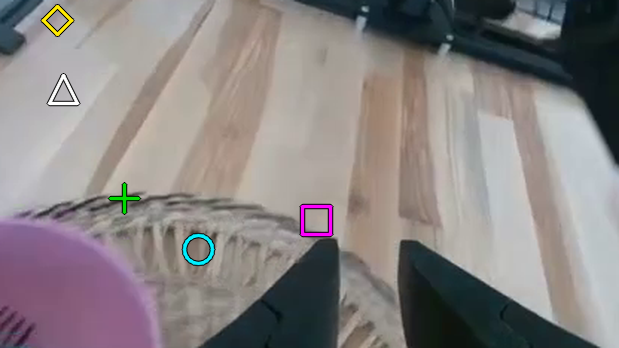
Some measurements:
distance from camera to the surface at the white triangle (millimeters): 410
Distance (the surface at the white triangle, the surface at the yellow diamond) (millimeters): 108
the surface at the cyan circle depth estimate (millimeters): 322
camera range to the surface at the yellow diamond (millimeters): 473
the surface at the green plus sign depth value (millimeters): 333
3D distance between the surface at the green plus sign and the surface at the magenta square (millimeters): 141
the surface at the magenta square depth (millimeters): 376
